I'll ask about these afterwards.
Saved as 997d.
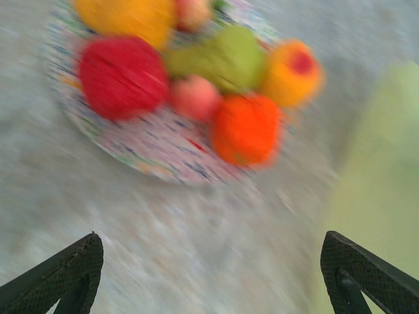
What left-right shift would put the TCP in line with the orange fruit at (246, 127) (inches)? right by 1.0
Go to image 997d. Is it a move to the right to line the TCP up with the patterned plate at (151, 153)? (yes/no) No
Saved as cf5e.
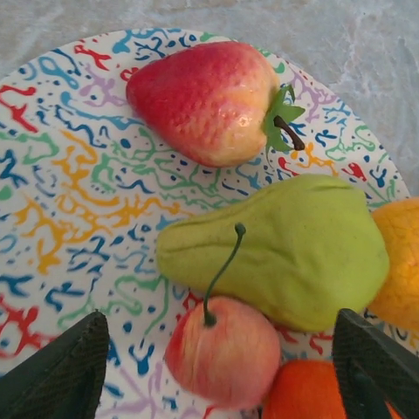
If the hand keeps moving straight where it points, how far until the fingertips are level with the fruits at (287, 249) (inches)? 1.2
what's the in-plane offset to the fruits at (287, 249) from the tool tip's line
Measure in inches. right by 0.9; up by 0.2
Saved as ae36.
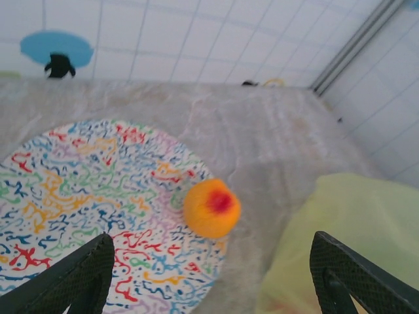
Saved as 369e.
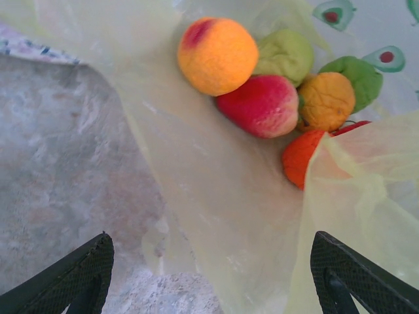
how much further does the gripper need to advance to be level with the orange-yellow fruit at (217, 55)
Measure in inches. 5.5
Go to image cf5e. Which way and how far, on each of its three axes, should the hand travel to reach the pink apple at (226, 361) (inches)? right by 0.1; down by 1.0; forward by 0.3
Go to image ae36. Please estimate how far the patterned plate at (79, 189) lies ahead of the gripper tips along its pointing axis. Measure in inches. 6.3
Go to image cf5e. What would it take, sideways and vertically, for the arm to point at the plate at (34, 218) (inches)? left by 3.2; up by 0.0
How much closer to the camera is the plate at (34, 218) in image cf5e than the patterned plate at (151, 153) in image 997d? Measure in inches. 2.7
